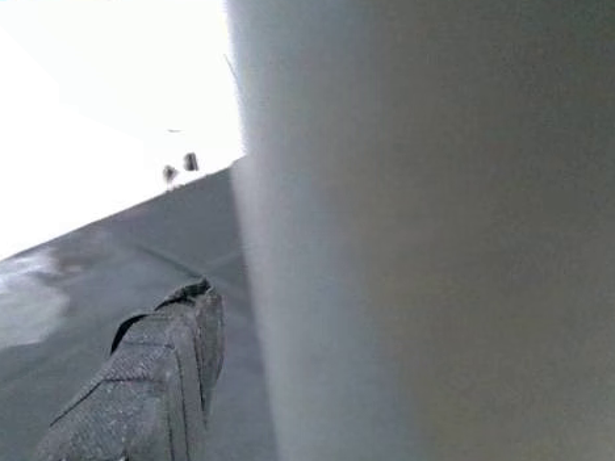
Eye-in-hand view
Between pixel (141, 414) and pixel (82, 276), how much farther out is the latter?
Roughly 0.35 m.
Between pixel (164, 352) and pixel (72, 292), how much farther out is the latter?
Roughly 0.32 m.
What depth would a depth sensor at the camera report for pixel (108, 440)?
Pixel (108, 440) sits about 0.06 m away.
Tell me the distance between the camera and pixel (193, 423).
About 0.08 m from the camera.
